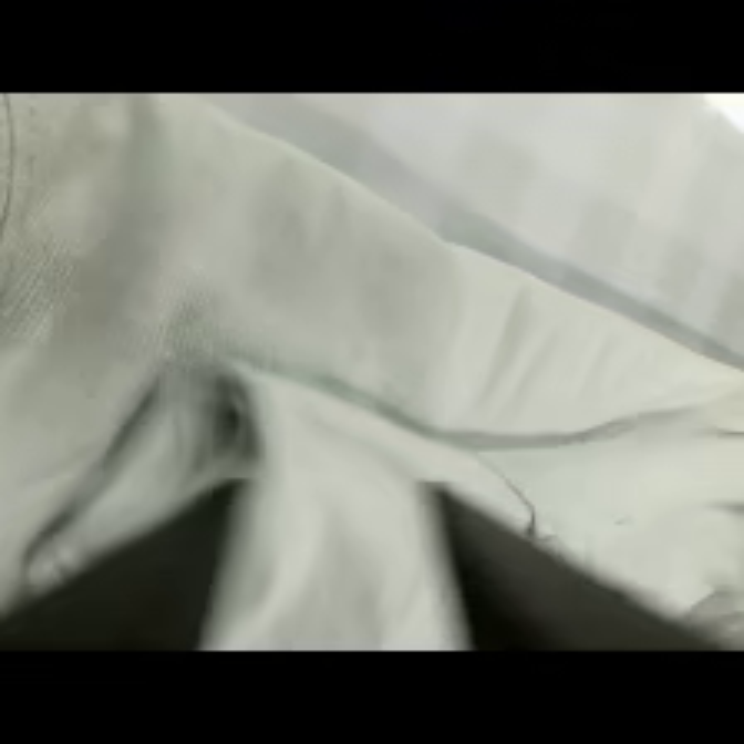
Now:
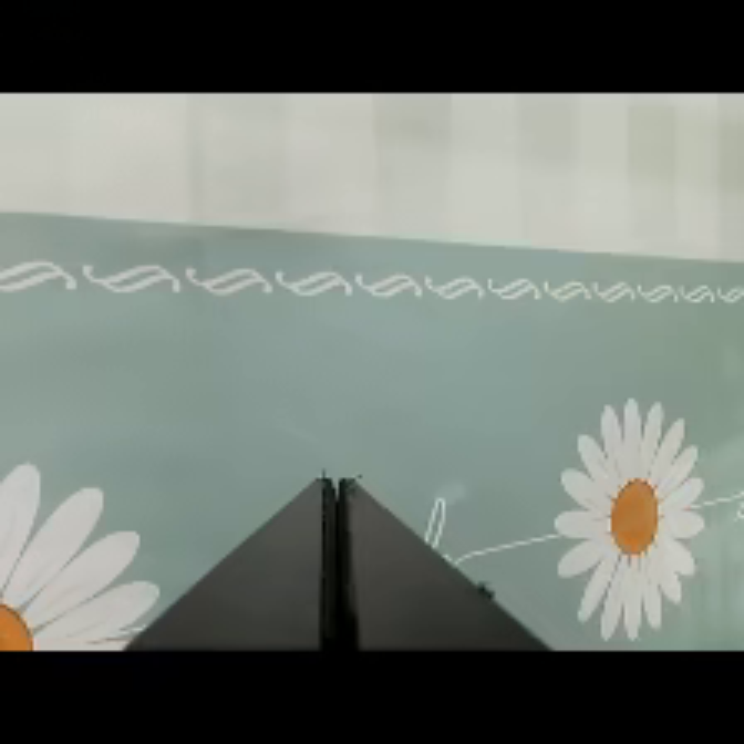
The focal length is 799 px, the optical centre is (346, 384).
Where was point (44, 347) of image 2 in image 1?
out of view
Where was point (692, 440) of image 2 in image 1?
out of view
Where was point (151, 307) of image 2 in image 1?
out of view
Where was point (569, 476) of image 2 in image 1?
out of view
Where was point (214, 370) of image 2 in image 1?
out of view
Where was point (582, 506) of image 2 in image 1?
out of view
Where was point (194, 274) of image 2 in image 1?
out of view
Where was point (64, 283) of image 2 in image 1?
out of view
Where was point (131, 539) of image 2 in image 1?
out of view
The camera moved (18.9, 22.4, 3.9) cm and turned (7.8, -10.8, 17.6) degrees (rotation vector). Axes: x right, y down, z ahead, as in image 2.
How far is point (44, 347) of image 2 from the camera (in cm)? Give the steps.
In image 1: out of view, so can't triangulate
Depth ≈ 24.4 cm
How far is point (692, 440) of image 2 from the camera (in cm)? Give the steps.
In image 1: out of view, so can't triangulate
Depth ≈ 43.6 cm
